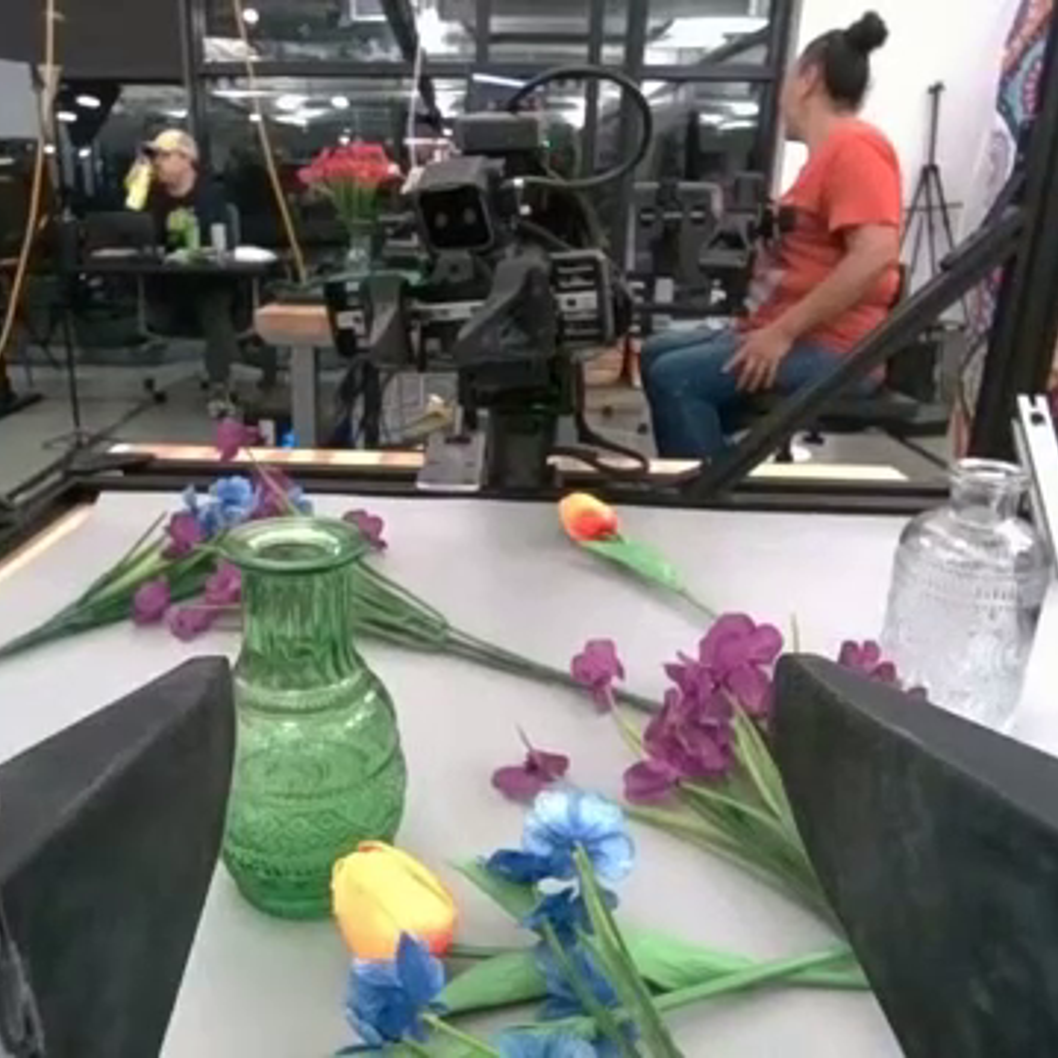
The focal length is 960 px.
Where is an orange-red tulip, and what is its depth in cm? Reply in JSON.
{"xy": [395, 900], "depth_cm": 30.1}
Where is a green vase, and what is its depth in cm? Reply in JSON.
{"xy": [318, 794], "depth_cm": 30.8}
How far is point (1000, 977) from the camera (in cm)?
7.1
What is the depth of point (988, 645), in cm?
42.8
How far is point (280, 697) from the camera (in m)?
0.308
